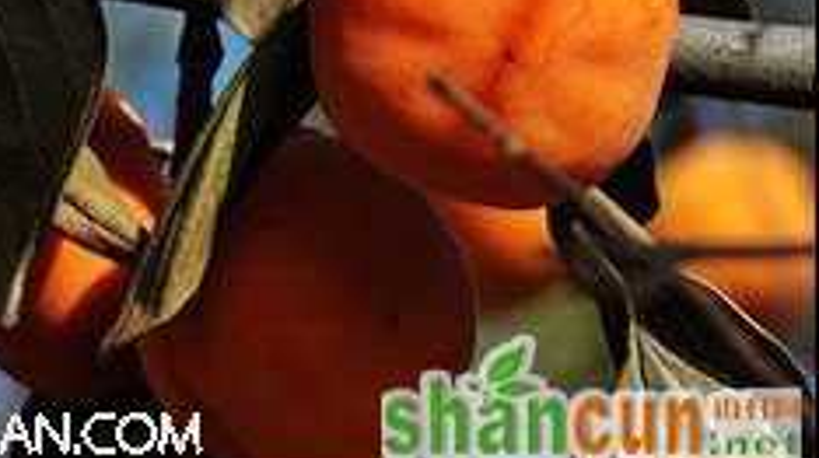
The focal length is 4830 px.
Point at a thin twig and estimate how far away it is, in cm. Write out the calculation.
Pixel: (614, 232)
Edges: (432, 75), (782, 379)
Apparent span = sqrt((782 - 432)^2 + (379 - 75)^2) = 464 px
Real span ≈ 8.7 cm
Depth = focal length * real span / apparent span = 4830 * 8.7 / 464 = 90.6 cm
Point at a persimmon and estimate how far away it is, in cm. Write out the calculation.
Pixel: (491, 15)
Edges: (309, 5), (677, 29)
Apparent span = sqrt((677 - 309)^2 + (29 - 5)^2) = 369 px
Real span ≈ 7.0 cm
Depth = focal length * real span / apparent span = 4830 * 7.0 / 369 = 91.6 cm
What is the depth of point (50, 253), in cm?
98.5
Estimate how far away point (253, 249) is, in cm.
95.0
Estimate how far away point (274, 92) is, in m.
0.950
